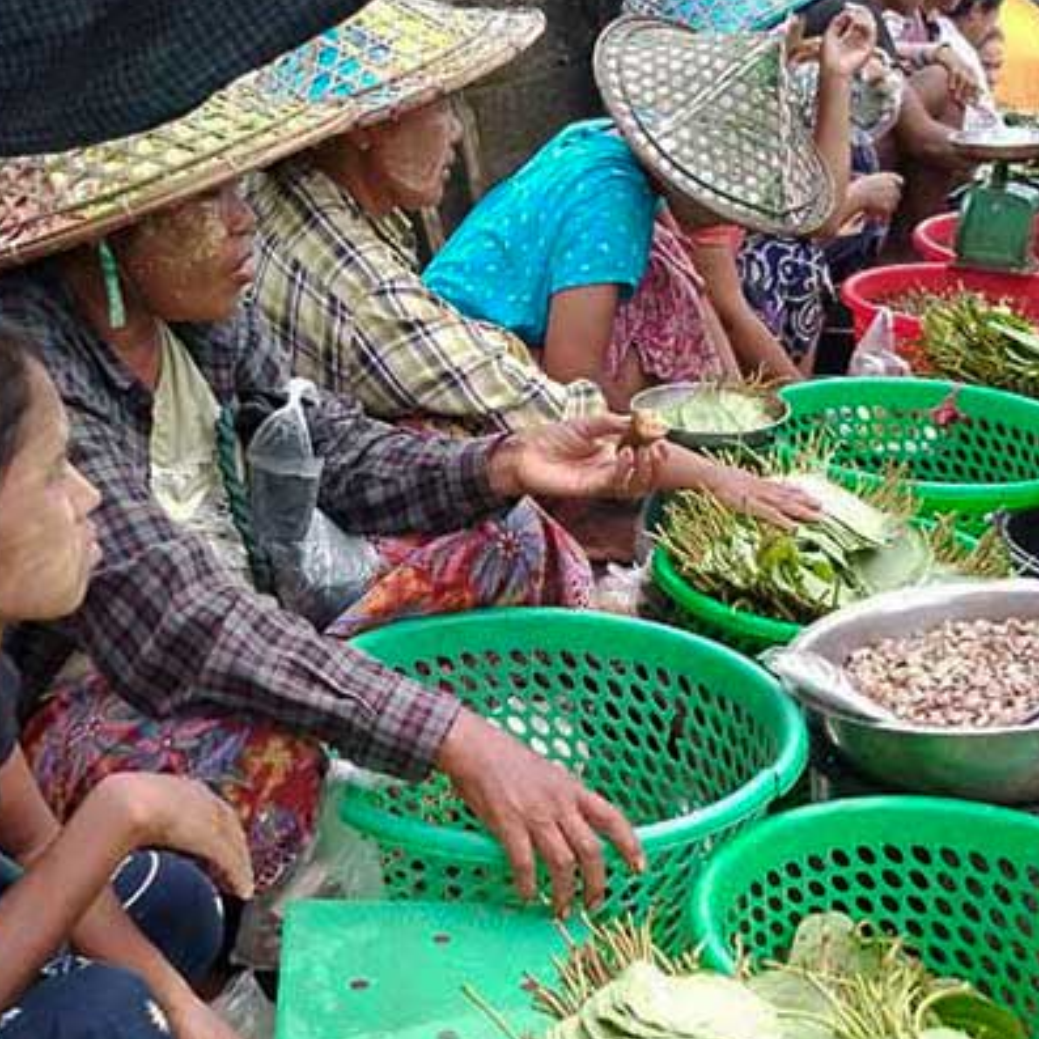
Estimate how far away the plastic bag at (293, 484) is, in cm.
252.2
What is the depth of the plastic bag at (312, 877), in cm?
240.0
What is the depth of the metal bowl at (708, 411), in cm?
335.9
